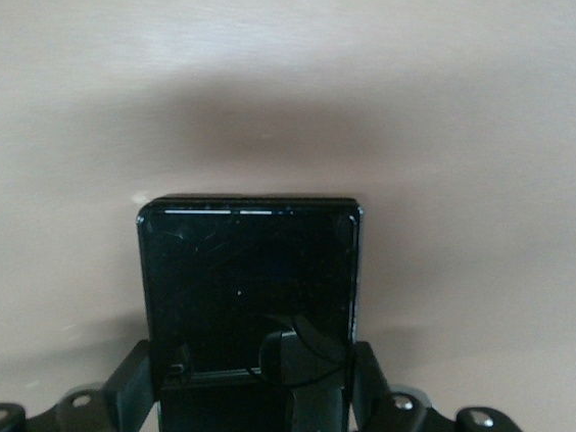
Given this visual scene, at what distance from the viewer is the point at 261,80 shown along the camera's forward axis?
0.400 feet

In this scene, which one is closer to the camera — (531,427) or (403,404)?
(403,404)

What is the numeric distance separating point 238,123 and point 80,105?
0.162ft

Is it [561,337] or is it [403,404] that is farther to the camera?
[561,337]

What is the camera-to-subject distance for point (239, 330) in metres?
0.133

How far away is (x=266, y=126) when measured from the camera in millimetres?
126

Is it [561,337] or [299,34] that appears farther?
[561,337]

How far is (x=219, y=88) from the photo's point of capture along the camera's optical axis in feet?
0.401

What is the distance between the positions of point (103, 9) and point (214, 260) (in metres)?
0.082

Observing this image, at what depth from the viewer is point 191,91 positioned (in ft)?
0.401

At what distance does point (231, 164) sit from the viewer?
0.424ft

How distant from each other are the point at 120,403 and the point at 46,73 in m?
0.103

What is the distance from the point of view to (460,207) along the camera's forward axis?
5.39 inches

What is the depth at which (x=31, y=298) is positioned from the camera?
0.457ft

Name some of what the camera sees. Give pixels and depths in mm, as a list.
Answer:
- phone (248, 274): 128 mm

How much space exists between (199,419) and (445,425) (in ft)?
0.273

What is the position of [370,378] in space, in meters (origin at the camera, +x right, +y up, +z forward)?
(0.026, -0.051, 0.125)

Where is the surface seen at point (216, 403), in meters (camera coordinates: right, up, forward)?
(-0.026, -0.067, 0.140)
